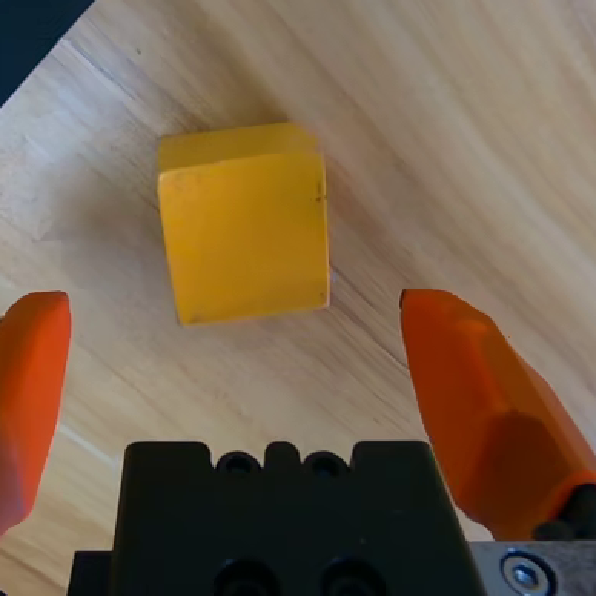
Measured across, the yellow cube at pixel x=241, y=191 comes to 3.7 cm.
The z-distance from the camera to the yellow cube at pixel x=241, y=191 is 13.6 cm.
